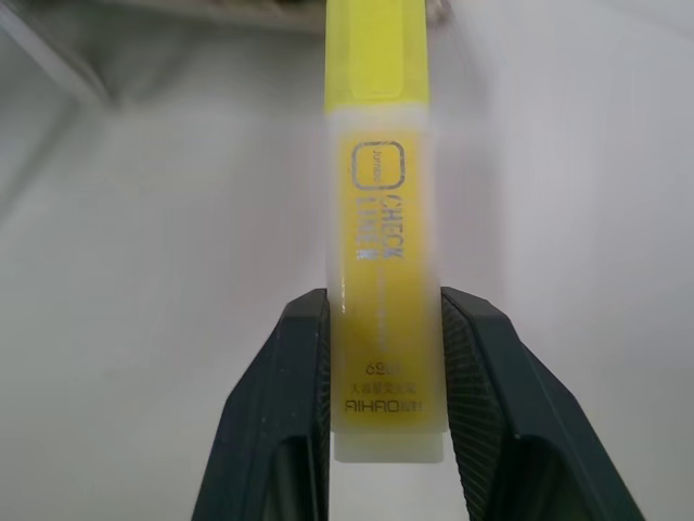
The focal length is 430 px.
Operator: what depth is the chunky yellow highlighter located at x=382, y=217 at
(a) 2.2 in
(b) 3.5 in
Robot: b
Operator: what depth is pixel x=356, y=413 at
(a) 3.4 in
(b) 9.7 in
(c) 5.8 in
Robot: a
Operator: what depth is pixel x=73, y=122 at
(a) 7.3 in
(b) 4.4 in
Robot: a
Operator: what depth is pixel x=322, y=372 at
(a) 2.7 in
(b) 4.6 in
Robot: a
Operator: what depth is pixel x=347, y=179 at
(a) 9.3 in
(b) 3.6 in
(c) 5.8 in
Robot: b
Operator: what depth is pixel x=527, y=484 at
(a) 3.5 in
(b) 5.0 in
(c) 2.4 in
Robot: c
